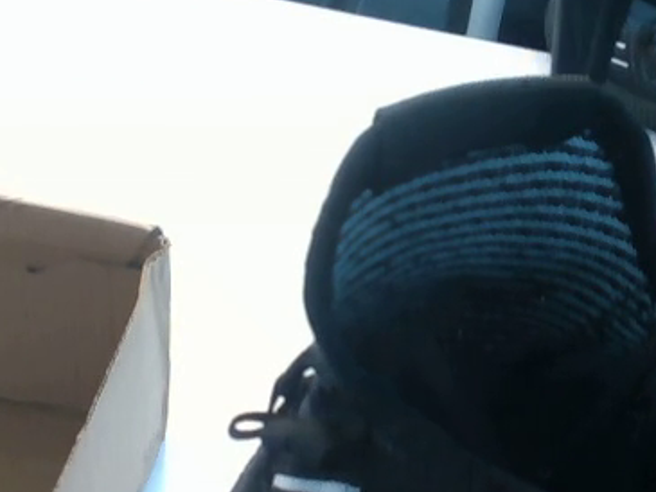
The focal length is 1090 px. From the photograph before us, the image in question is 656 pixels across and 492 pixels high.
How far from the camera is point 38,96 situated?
70.2 cm

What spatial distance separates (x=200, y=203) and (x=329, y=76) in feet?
0.510

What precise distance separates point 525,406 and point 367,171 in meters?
0.051

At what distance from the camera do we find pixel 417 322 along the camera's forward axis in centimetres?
15.3

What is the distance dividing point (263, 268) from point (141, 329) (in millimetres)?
202

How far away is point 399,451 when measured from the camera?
0.148 metres

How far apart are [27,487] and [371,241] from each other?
1.218ft

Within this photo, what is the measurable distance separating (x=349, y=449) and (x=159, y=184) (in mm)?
511

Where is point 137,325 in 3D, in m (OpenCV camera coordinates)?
(-0.068, 0.029, 0.393)

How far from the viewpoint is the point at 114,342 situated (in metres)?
0.449

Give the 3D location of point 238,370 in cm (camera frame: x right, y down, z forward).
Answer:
(-4.5, 6.3, 54.6)

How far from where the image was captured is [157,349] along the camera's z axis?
1.441 ft

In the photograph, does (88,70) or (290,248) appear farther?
(88,70)

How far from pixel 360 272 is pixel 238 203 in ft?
1.631

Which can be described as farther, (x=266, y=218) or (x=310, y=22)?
(x=310, y=22)

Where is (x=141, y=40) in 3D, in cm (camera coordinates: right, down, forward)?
(-12.5, -13.8, 75.5)

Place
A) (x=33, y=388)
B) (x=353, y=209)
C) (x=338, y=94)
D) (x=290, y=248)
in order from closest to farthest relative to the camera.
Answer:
(x=353, y=209)
(x=33, y=388)
(x=290, y=248)
(x=338, y=94)

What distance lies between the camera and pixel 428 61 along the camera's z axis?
759 mm

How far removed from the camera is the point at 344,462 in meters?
0.150

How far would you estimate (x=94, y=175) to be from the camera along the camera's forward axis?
25.58 inches

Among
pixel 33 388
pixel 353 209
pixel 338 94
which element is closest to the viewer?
pixel 353 209

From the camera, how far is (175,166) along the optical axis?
2.164 ft

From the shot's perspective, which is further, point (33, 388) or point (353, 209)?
point (33, 388)
